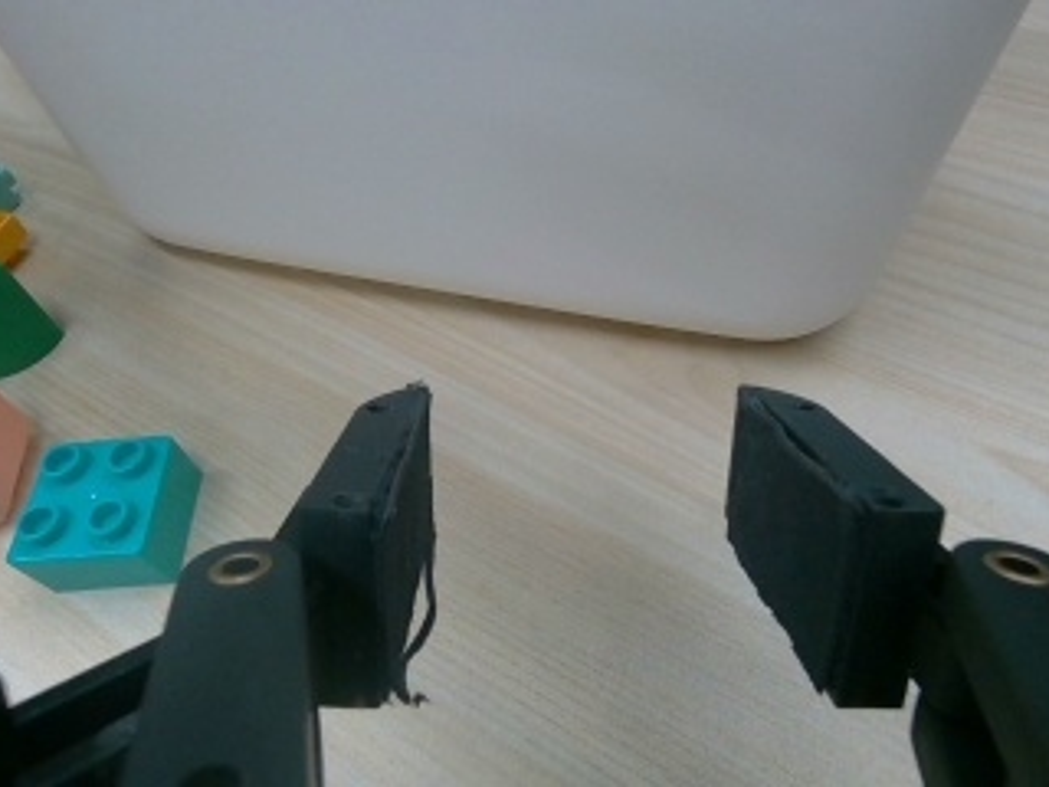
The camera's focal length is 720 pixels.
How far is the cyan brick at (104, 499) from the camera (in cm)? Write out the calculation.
Actual size ~ 3.5 cm
Edges: (104, 441), (104, 585)
Size in the image = 585 - 441 = 144 px
Depth = focal length * actual size / size in the image = 720 * 3.5 / 144 = 17.5 cm
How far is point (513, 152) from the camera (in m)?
0.159
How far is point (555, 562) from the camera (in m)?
0.171
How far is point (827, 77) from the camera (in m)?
0.112
